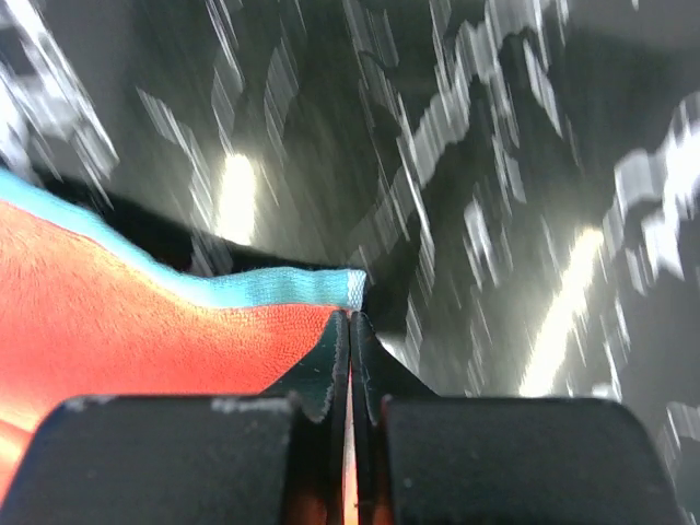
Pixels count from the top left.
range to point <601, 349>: 5.8 inches
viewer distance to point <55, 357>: 6.1 inches
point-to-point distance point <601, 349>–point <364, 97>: 4.5 inches
